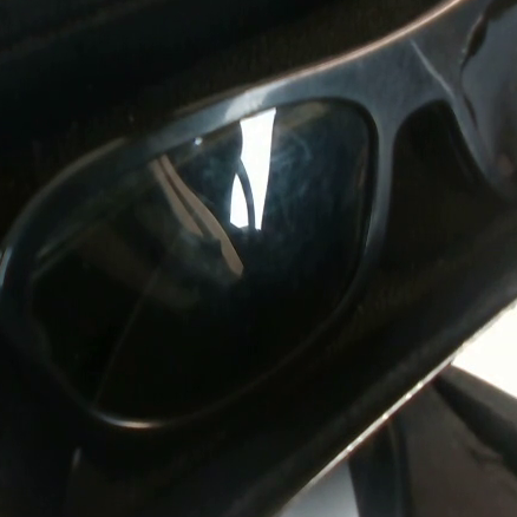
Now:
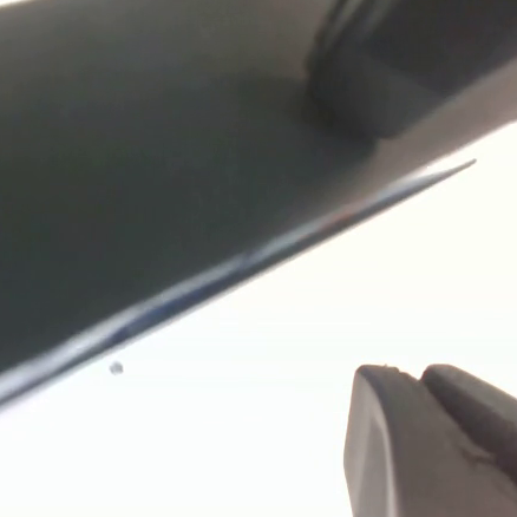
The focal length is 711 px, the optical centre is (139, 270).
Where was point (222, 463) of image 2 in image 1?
out of view
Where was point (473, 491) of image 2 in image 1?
on the gripper
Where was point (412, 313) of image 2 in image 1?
out of view
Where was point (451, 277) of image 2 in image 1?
out of view
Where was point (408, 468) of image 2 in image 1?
on the gripper
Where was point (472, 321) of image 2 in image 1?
out of view
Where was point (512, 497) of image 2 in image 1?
on the gripper
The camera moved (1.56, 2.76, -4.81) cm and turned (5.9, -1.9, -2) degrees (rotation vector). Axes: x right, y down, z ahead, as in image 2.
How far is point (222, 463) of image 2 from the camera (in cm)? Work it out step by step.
Same point in image 1: out of view, so can't triangulate
Depth by eye ≈ 16.1 cm
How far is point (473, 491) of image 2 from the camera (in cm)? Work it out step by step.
Same point in image 1: it moves with the camera, so can't triangulate
Depth by eye ≈ 7.6 cm
